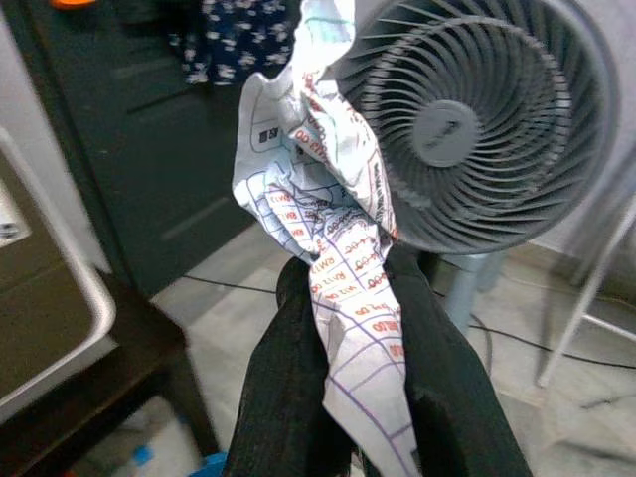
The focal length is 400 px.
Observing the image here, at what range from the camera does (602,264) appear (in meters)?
0.82

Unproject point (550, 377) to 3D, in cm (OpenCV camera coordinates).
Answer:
(53.5, 31.8, 91.8)

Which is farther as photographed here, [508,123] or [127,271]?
[127,271]

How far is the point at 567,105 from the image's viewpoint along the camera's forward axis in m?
0.34

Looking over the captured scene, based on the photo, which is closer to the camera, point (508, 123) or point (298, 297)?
point (298, 297)

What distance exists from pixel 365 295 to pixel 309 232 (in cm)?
2.0

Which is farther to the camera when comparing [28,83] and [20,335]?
[28,83]

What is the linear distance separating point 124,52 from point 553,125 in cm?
81.4

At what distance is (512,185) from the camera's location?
1.238 feet

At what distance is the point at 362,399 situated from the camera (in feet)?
0.19

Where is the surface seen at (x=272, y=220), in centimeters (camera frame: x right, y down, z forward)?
(-0.9, -0.4, 8.5)

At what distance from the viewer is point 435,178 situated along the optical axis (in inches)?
16.02

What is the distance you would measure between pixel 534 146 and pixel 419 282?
0.35 meters

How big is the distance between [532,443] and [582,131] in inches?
29.05

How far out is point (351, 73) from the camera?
0.40 m

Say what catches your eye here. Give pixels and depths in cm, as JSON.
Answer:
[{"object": "crumpled paper", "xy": [333, 257], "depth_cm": 7.2}]

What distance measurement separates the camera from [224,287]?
113.8 centimetres

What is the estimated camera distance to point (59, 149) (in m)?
0.80
